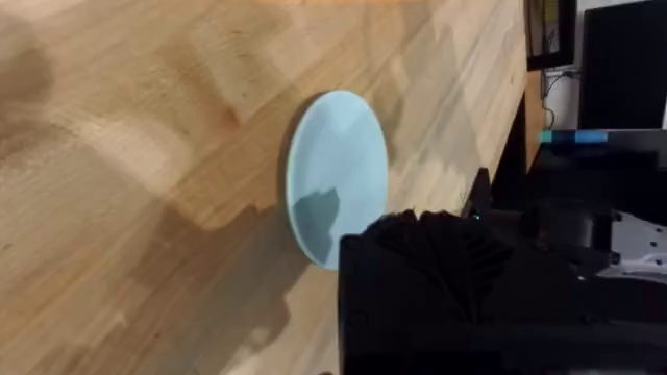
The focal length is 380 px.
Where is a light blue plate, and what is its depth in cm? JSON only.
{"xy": [337, 178], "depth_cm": 24.6}
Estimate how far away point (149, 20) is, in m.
0.144
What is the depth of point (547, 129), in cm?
230.8
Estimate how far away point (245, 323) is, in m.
0.193
